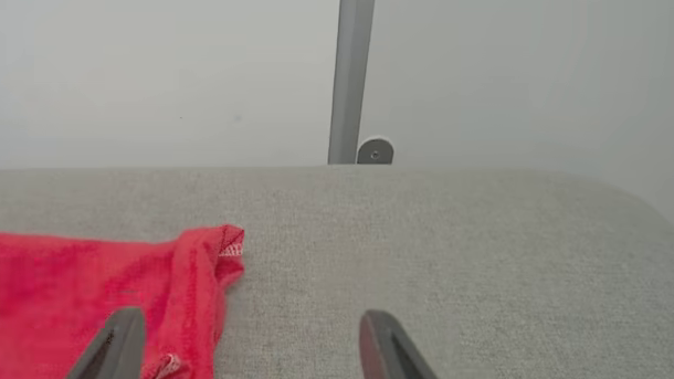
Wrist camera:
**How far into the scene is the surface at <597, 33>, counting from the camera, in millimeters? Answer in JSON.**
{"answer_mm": 672}

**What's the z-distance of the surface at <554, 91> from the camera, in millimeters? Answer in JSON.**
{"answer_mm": 702}

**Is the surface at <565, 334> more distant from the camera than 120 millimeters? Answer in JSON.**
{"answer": true}

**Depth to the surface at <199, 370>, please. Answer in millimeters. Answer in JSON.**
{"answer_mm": 212}

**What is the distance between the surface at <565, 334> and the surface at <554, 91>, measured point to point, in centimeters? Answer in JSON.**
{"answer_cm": 47.4}

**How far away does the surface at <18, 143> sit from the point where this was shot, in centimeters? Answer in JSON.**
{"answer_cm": 58.9}

